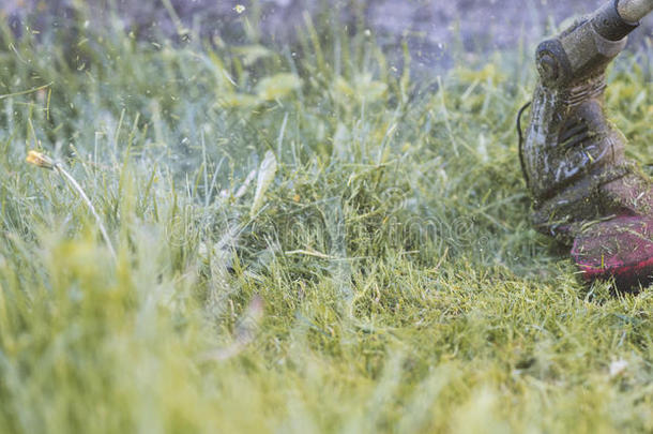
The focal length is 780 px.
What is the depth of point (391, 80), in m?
0.890
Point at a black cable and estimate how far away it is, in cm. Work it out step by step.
Position in the image: (521, 144)
Edge pixels: (521, 107), (527, 186)
Apparent span = sqrt((527 - 521)^2 + (186 - 107)^2) = 79 px
Physical span: about 7.0 cm
Depth = focal length * physical span / apparent span = 780 * 7.0 / 79 = 69.1 cm
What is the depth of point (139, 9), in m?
0.860
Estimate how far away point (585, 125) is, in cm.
62.0
